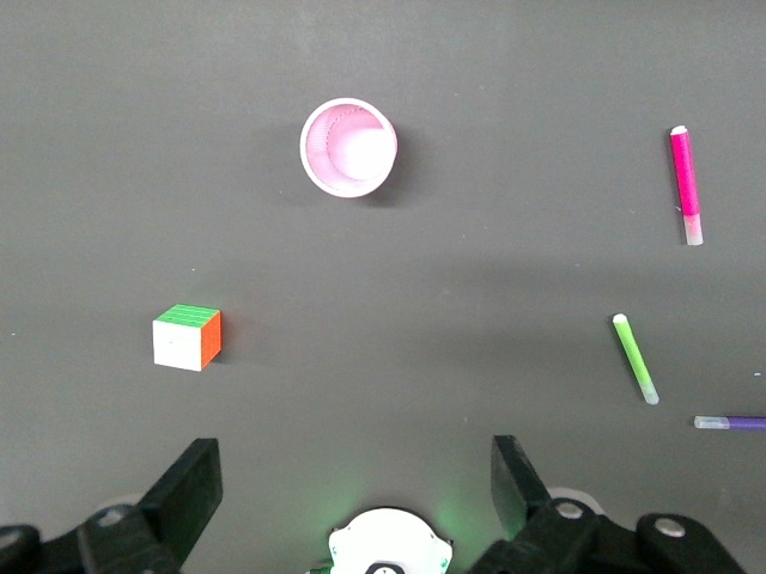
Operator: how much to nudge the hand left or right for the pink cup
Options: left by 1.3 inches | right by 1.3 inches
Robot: left by 1.3 inches
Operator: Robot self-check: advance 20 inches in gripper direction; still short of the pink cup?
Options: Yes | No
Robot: No
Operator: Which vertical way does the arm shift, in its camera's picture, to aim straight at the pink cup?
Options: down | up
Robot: up
